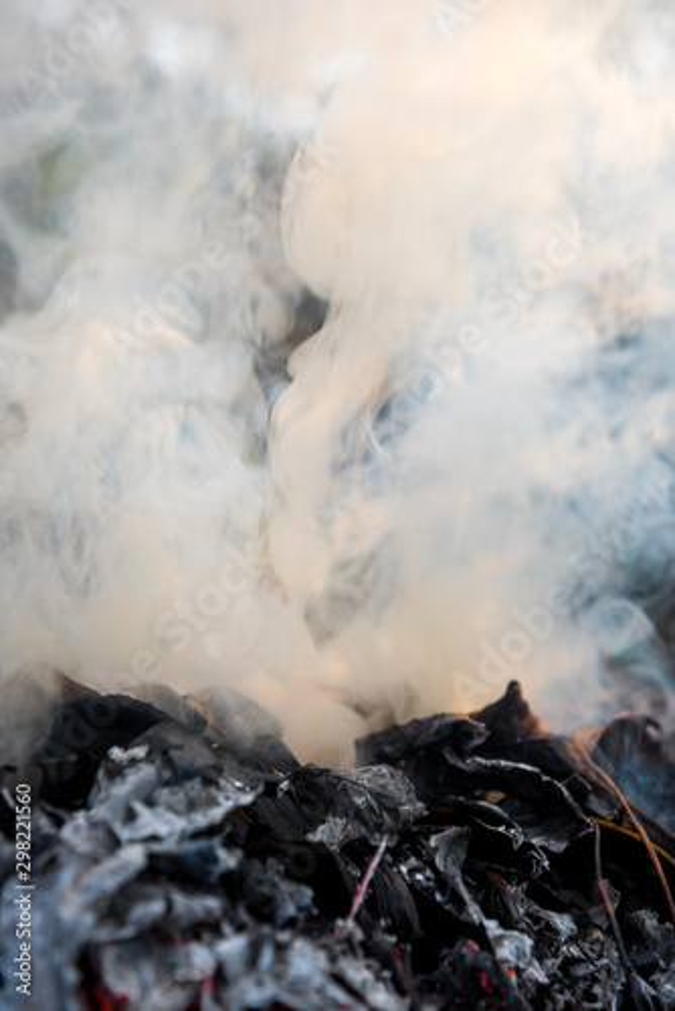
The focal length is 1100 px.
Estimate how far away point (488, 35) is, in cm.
58.5
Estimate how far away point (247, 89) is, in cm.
59.9
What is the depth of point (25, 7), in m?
0.59
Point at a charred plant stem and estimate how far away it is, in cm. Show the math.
Position in the image: (611, 906)
Opposite edges: (595, 828), (627, 971)
Size in the image = sqrt((627 - 595)^2 + (971 - 828)^2) = 147 px
Physical size: about 6.0 cm
Depth = focal length * physical size / size in the image = 1100 * 6.0 / 147 = 44.9 cm
